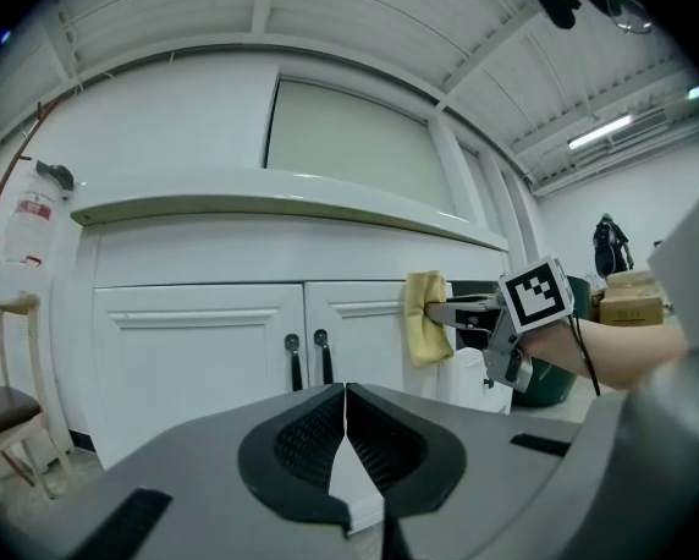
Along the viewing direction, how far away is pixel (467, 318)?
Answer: Pixel (467, 318) sits about 0.223 metres away.
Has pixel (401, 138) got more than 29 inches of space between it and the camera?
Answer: Yes
